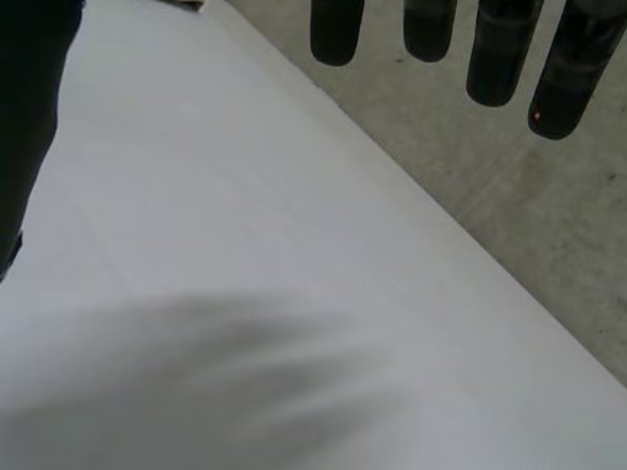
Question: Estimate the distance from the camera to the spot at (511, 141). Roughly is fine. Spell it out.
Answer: sixty-eight centimetres

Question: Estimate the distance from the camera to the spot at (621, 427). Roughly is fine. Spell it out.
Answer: forty-seven centimetres

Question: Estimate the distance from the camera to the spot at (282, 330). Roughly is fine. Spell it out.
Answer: twenty-six centimetres

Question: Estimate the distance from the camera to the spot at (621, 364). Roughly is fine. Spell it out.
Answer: sixty centimetres

